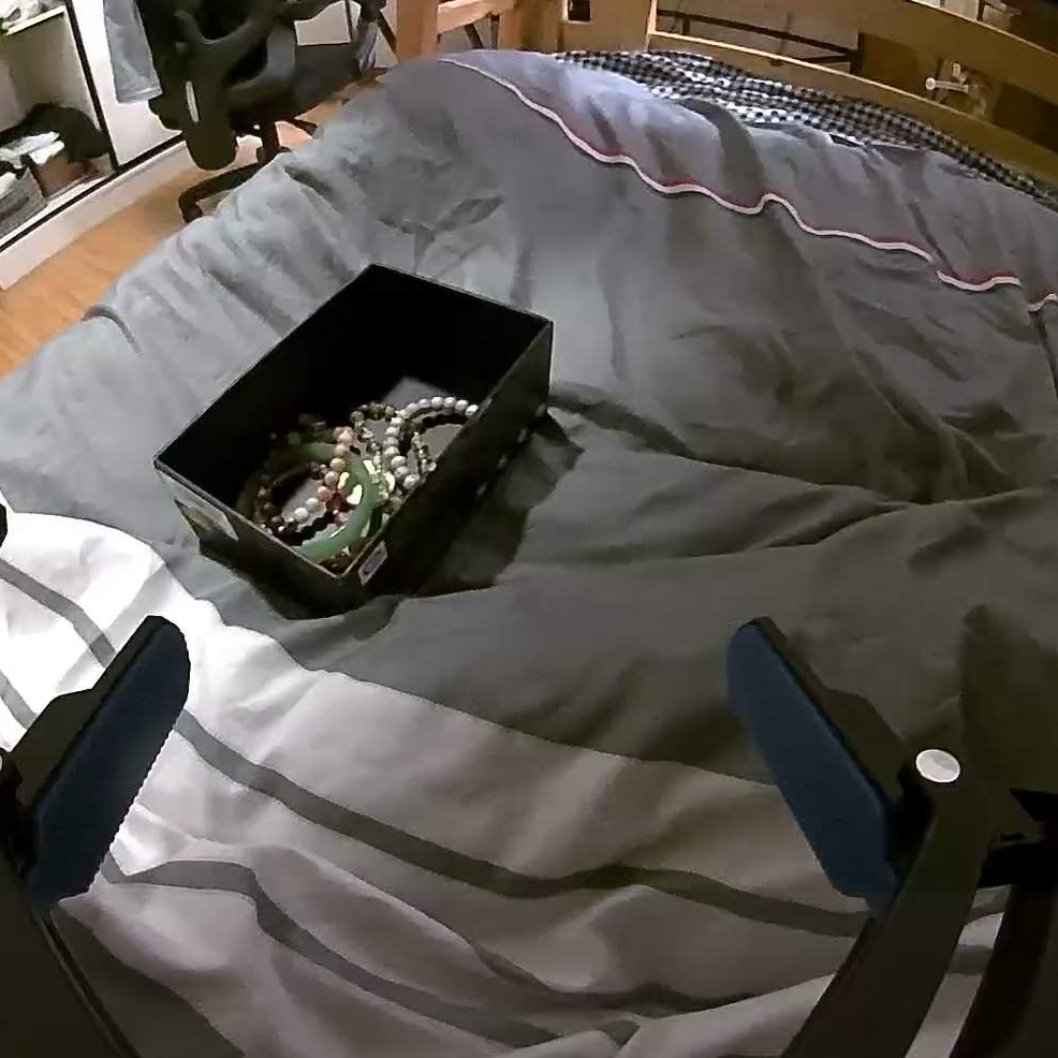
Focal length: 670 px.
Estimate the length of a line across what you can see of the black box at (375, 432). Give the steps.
Actual size ~ 13.8 cm
Opposite edges: (285, 337), (462, 524)
Size in pixels = sqrt((462 - 285)**2 + (524 - 337)**2) = 257 px
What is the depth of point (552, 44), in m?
0.935
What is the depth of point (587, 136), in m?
0.536
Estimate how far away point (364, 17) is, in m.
1.514
